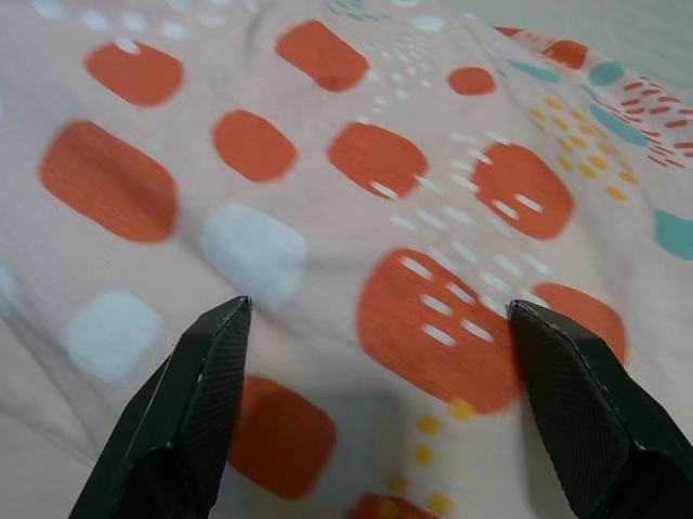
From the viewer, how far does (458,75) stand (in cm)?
16.2

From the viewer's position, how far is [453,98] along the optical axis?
152 millimetres

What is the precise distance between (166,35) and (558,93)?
0.513 feet

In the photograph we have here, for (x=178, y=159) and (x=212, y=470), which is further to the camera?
(x=178, y=159)

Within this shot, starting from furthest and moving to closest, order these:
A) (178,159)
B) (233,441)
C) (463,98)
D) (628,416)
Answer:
(463,98) > (178,159) > (233,441) > (628,416)

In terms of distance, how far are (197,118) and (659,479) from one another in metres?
0.127

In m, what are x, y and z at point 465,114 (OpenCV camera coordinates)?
(0.039, -0.047, 0.148)

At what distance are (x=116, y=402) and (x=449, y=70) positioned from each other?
0.489ft

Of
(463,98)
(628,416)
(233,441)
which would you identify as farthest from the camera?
(463,98)

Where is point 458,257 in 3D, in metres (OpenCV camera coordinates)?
(0.030, 0.001, 0.119)

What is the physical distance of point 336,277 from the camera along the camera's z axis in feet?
0.361

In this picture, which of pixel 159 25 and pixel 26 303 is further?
pixel 159 25

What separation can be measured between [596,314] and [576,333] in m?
0.038

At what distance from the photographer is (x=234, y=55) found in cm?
13.5

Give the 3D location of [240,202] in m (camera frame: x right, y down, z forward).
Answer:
(-0.028, -0.013, 0.115)

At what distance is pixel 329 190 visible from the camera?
0.122 m

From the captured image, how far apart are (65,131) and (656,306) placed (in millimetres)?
167

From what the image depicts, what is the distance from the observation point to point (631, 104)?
217 millimetres

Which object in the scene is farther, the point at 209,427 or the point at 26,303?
the point at 26,303

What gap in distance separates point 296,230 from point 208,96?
0.162 ft

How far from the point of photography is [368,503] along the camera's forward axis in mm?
96

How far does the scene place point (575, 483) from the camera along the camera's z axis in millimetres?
80

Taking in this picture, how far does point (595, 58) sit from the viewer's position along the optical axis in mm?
249
